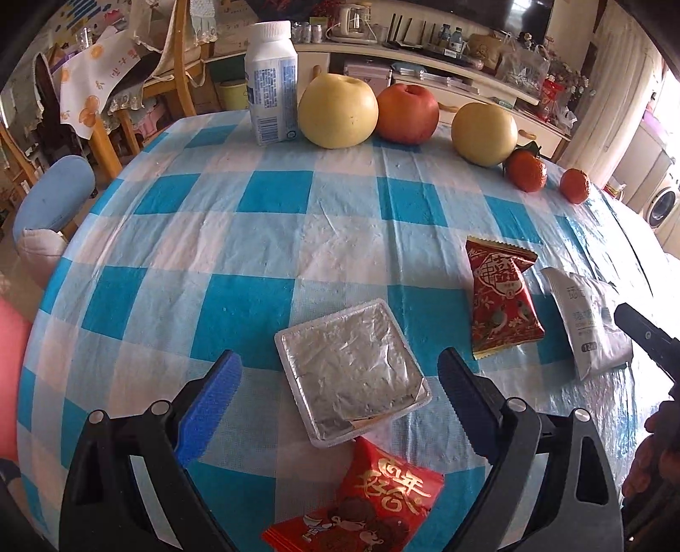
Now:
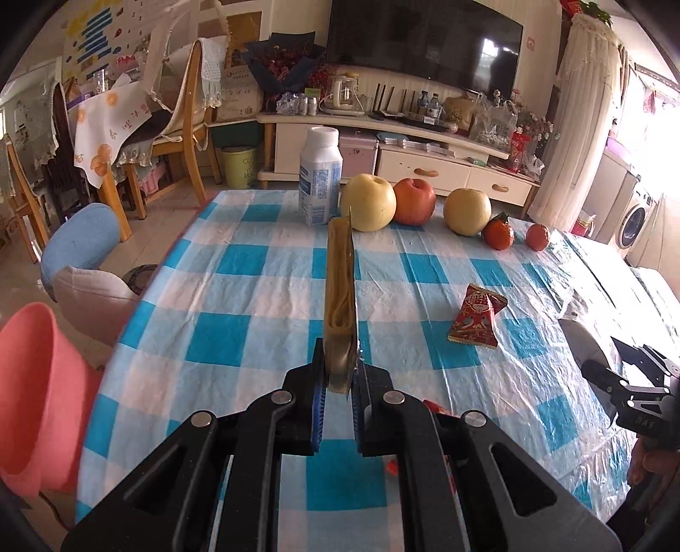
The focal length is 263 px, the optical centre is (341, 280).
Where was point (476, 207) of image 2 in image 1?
[498, 128]
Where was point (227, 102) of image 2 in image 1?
[224, 37]
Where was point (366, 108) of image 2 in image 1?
[380, 38]
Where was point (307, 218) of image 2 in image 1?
[257, 135]
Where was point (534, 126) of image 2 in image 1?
[568, 78]
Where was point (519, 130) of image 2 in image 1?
[551, 78]
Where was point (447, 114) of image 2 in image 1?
[471, 50]
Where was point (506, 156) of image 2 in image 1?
[535, 102]
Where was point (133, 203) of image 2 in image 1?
[129, 148]
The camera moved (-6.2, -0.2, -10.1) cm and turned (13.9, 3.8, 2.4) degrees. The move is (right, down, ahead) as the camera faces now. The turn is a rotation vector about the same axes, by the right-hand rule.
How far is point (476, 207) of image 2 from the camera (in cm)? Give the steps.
Same point in image 1: (498, 128)
Lens distortion: too large to triangulate
Estimated depth ≈ 35.2 cm
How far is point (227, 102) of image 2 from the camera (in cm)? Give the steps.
Same point in image 1: (224, 37)
Lens distortion: too large to triangulate
Estimated depth ≈ 110.6 cm
